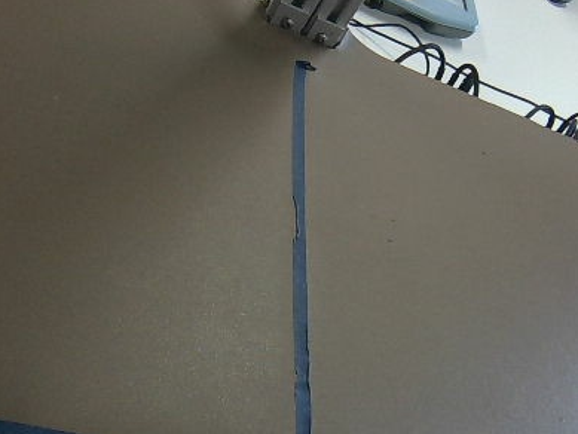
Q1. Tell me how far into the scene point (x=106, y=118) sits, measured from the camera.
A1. 0.439 metres.

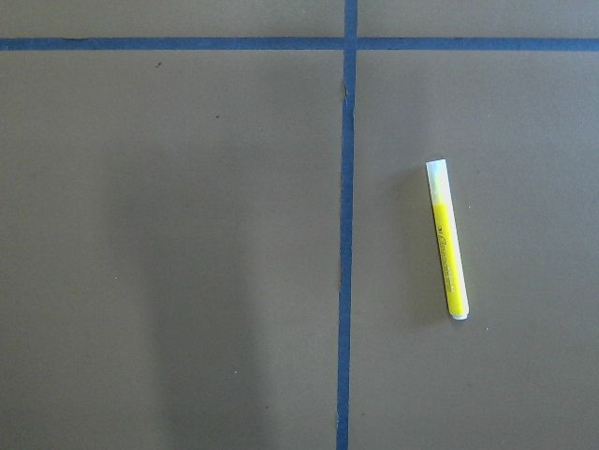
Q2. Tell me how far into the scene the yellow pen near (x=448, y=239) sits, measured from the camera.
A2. 0.356 metres.

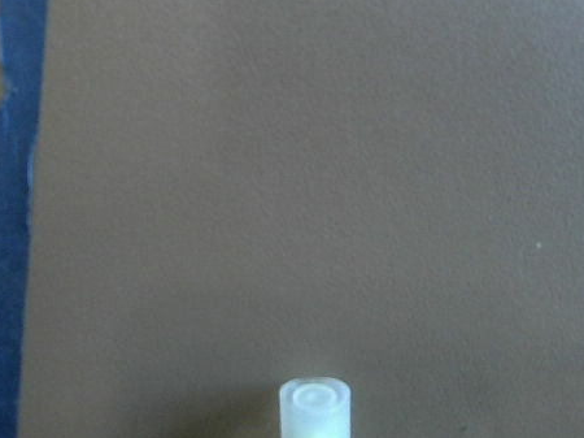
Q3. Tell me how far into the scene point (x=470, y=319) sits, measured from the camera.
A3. 0.140 metres.

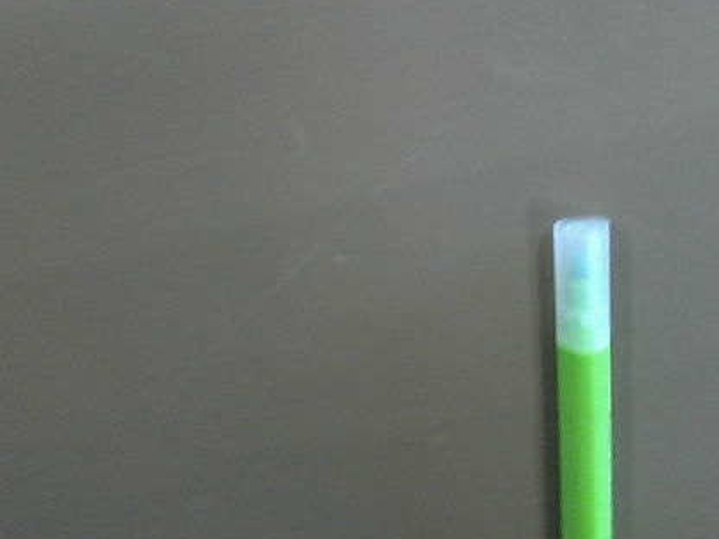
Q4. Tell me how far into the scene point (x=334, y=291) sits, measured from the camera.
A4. 0.235 metres.

